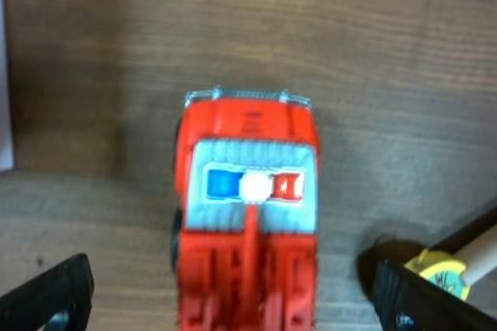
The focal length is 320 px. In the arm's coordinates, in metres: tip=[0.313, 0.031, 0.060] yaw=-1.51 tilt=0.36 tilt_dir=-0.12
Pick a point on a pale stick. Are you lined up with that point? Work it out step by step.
Pale stick: at (481, 253)
Spot straight below the gripper: (237, 270)
Gap right in the picture ≈ 0.128 m
Gap up in the picture ≈ -0.021 m, ignoring height (the point only appears above the landing spot because of the viewpoint)
Picture right, in the arm's axes = (cos(yaw), sin(yaw)) = (cos(-1.51), sin(-1.51)) = (0.061, -0.998)
Picture up, in the arm's axes = (-sin(yaw), cos(yaw)) = (0.998, 0.061)
Move = gap right × picture right + gap up × picture up = 0.128 × (0.061, -0.998) + (-0.021) × (0.998, 0.061) = (-0.013, -0.129) m
Target = tip + move = (0.313, 0.031) + (-0.013, -0.129) = (0.300, -0.098) m
Length of the move = √((-0.013)² + (-0.129)²) = 0.130 m
Lined up (within 0.02 m)? 0.130 ≥ 0.02, so no
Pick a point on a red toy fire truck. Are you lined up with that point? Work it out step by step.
Red toy fire truck: at (247, 224)
Spot straight below the gripper: (237, 270)
Gap right in the picture ≈ 0.003 m
Gap up in the picture ≈ 0.013 m
Picture right, in the arm's axes = (cos(yaw), sin(yaw)) = (cos(-1.51), sin(-1.51)) = (0.061, -0.998)
Picture up, in the arm's axes = (-sin(yaw), cos(yaw)) = (0.998, 0.061)
Move = gap right × picture right + gap up × picture up = 0.003 × (0.061, -0.998) + 0.013 × (0.998, 0.061) = (0.013, -0.002) m
Target = tip + move = (0.313, 0.031) + (0.013, -0.002) = (0.326, 0.029) m
Length of the move = √(0.013² + (-0.002)²) = 0.013 m
Lined up (within 0.02 m)? 0.013 < 0.02, so yes
